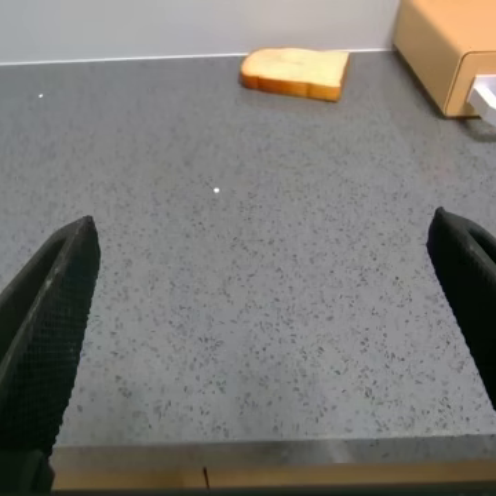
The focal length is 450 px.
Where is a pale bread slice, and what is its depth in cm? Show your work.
Pixel: (287, 70)
Edges: (243, 63), (341, 77)
Apparent size = sqrt((341 - 243)^2 + (77 - 63)^2) = 99 px
Physical size: about 12.9 cm
Distance = focal length * physical size / apparent size = 450 * 12.9 / 99 = 58.6 cm
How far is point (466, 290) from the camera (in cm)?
10.9
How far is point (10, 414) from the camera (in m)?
0.070
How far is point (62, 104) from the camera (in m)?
0.562
